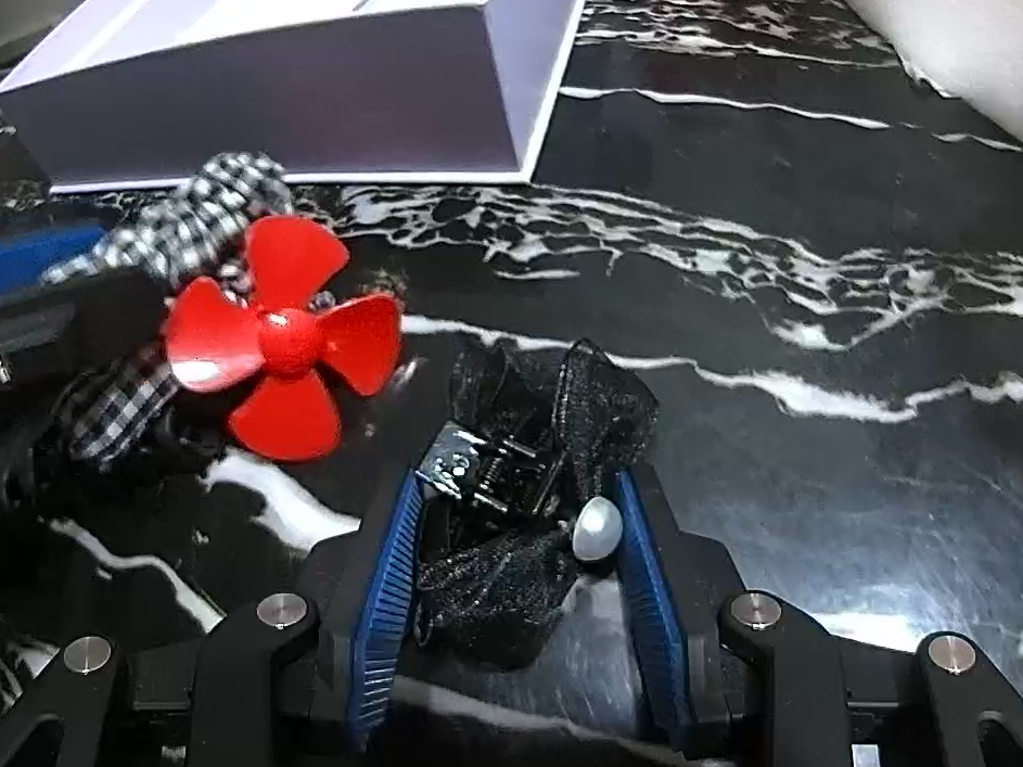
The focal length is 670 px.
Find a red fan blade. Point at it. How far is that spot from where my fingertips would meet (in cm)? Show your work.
Where the fingertips would meet: at (525, 489), depth ≈ 12.9 cm
Red fan blade: at (360, 334), depth ≈ 14.4 cm
Ahead = object depth − fingertip depth = 14.4 − 12.9 = 1.5 cm
Right of the fingertips ≈ -3.6 cm
Down from the fingertips ≈ -3.0 cm
Distance = √(ahead² + right² + down²) = √(1.5² + (-3.6)² + (-3.0)²) = 4.9 cm
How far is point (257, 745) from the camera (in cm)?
5.4
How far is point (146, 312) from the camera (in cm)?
12.2
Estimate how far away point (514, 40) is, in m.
0.17
